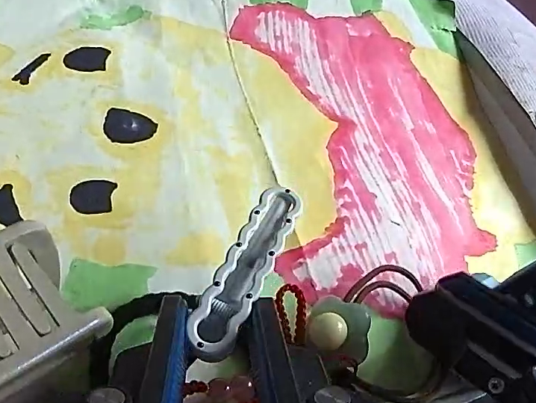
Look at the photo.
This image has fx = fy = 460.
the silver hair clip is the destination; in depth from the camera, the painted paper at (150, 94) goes closer
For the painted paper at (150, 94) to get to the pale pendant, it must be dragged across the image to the right.
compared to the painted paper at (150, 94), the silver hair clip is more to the right in this shot.
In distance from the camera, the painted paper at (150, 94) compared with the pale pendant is farther.
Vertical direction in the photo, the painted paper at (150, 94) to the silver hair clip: down.
